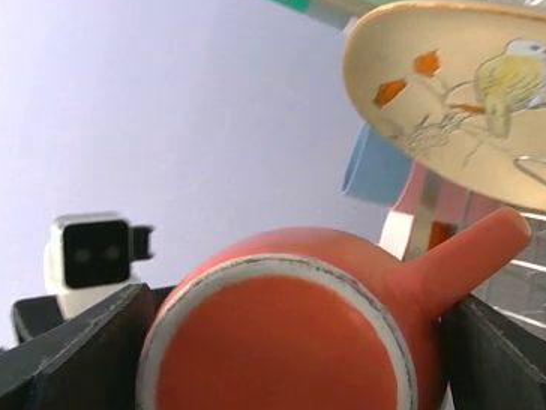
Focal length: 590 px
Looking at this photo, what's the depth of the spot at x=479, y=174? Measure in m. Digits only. 0.388
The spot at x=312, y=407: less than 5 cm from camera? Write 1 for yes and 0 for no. 0
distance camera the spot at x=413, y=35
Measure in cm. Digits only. 29.0
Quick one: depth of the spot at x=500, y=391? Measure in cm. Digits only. 10.0
